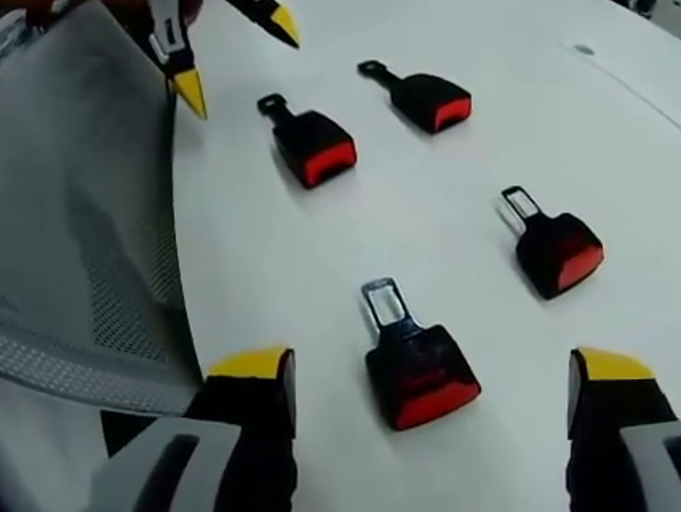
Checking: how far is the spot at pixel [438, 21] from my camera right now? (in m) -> Approximately 0.449 m.
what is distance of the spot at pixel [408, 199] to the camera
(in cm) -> Approximately 25.6 cm.
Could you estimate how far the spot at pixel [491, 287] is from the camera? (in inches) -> Approximately 8.2 in.
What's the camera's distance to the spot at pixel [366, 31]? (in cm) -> Approximately 44.3 cm.
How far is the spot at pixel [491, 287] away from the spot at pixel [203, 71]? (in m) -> Approximately 0.481 m.
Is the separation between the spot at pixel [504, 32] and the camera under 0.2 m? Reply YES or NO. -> NO.
